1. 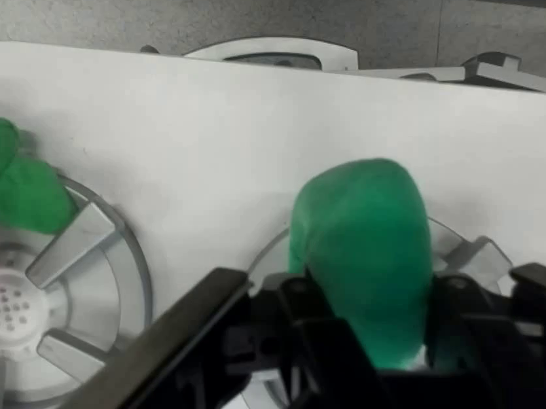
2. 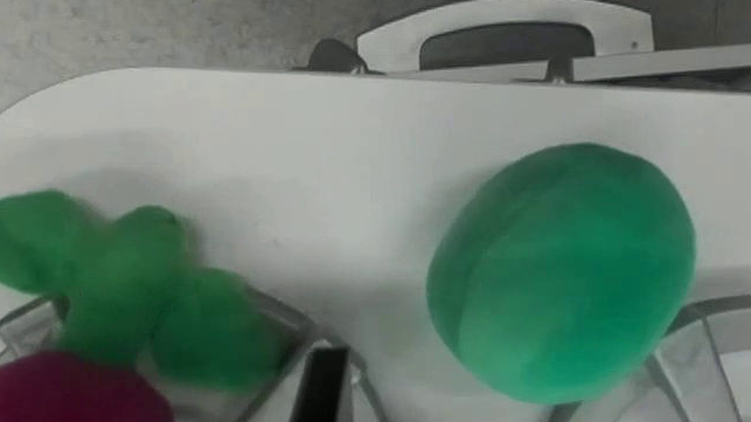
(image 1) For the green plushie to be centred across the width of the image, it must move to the right.
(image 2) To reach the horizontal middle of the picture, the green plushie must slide left.
